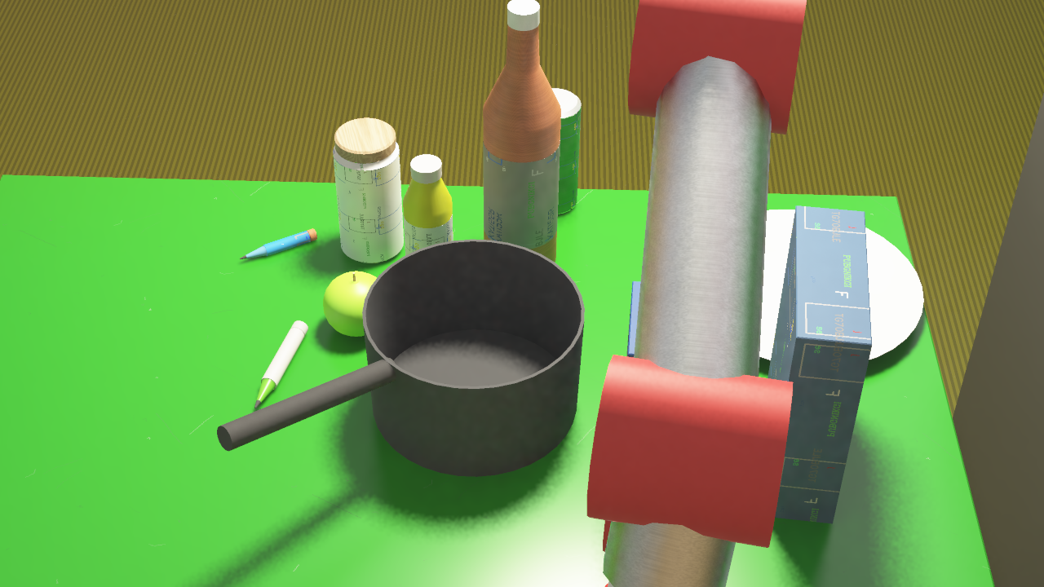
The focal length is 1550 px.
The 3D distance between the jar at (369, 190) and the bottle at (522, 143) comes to 0.17 metres.
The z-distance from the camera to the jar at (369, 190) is 1.55 metres.
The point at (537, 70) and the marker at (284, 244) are 0.35 metres apart.
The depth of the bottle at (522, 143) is 1.49 metres.
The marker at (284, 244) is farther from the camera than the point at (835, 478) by 0.30 metres.
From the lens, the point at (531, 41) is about 1.44 metres away.
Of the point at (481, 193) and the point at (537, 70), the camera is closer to the point at (537, 70).
